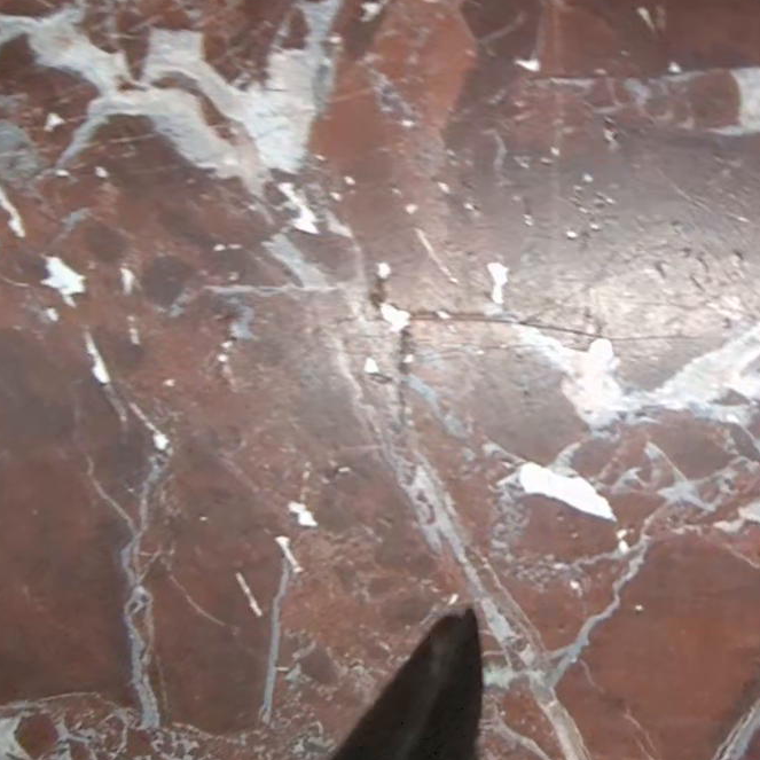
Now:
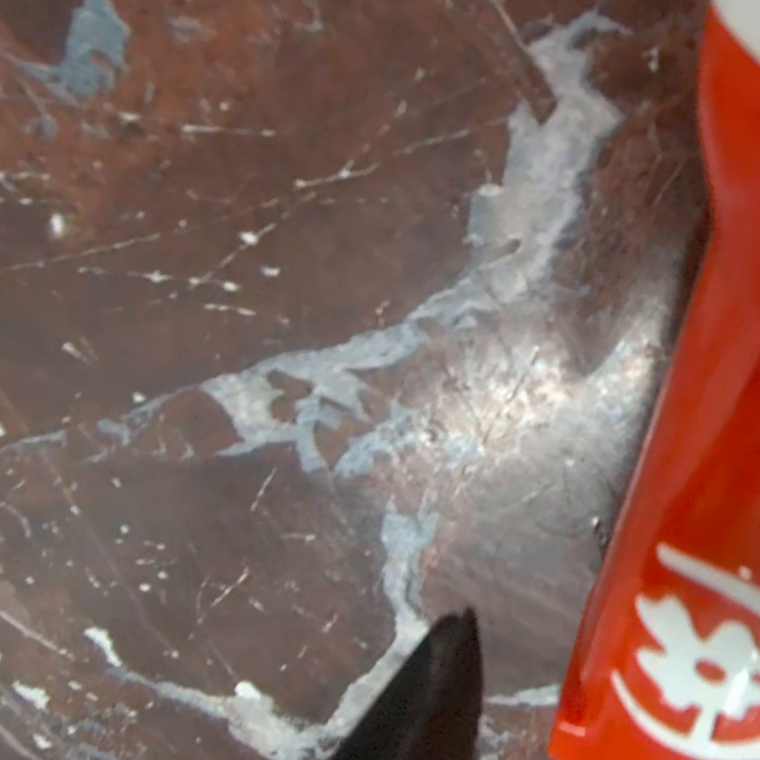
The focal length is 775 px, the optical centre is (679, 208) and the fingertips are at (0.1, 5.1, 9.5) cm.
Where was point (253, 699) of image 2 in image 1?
[602, 357]
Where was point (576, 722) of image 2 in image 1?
out of view
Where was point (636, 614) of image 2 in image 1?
out of view
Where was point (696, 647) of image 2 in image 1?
out of view
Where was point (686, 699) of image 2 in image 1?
out of view
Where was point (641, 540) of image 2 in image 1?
out of view
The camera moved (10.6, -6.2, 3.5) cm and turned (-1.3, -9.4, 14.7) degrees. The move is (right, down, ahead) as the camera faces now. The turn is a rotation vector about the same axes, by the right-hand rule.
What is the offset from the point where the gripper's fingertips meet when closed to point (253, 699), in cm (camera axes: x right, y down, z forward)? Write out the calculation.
Match in image 1: (602, 357)
Lens distortion: small
Corrected for the turn = (602, 357) rotated by (1.3, 9.4, -14.7) degrees = (766, 338)
Disparity in x = 766 - 253 = 513 px
Pixels from centre = 766 - 679 = 87 px
Depth = (focal length * move right - pixels from centre * move ahead) / disparity = (775 * 10.6 - 87 * 3.5) / 513 = (8215 - 304.5) / 513 = 7910.5 / 513 = 15.4 cm
Right of the camera: about -8.5 cm
Down from the camera: about 9.1 cm
Offset = (right, down, depth) - fingertips = (-8.5, 9.1, 15.4) - (0.1, 5.1, 9.5) = (-8.6, 4.0, 5.9) cm
Between the fingers? no
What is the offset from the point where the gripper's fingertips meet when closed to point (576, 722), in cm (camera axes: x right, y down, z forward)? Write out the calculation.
Match in image 1: out of view, so can't triangulate
Depth: about 10.6 cm
Right of the camera: about -1.4 cm
Down from the camera: about 6.6 cm
Offset = (right, down, depth) - fingertips = (-1.4, 6.6, 10.6) - (0.1, 5.1, 9.5) = (-1.5, 1.5, 1.1) cm
Between the fingers? no
